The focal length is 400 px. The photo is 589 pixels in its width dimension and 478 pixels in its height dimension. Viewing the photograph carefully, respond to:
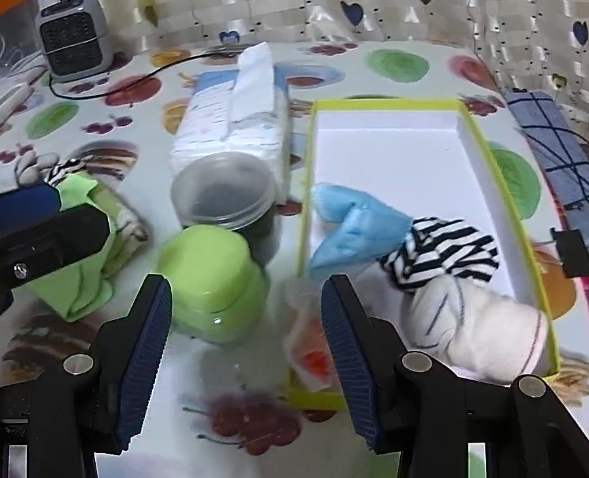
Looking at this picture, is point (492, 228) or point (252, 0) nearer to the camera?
point (492, 228)

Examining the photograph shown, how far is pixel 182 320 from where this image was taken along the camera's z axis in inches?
8.88

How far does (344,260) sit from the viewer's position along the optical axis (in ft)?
0.662

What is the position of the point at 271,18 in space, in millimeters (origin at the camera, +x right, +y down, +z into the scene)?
(-34, -393, 645)

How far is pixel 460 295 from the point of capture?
20.1 cm

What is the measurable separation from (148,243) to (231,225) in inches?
4.05

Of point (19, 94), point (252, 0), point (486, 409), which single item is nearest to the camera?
point (486, 409)

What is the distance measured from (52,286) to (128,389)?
24.3cm

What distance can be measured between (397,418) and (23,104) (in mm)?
684

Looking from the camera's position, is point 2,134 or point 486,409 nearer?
point 486,409

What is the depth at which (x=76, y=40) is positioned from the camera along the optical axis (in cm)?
50.4

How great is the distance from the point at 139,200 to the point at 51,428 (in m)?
0.312

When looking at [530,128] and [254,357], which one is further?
[530,128]

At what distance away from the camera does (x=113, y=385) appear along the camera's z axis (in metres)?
0.070

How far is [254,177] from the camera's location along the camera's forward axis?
0.855 feet

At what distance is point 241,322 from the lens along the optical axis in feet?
0.750

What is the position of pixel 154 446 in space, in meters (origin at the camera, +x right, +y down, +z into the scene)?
(-0.075, 0.122, 0.200)

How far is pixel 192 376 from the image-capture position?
0.233m

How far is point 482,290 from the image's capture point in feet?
0.672

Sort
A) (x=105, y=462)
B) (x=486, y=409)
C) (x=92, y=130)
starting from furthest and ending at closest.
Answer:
(x=92, y=130) → (x=105, y=462) → (x=486, y=409)

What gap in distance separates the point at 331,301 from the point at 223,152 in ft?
0.634

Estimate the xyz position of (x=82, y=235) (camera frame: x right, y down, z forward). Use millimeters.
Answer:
(-72, 0, 126)

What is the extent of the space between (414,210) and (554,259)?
0.123 m
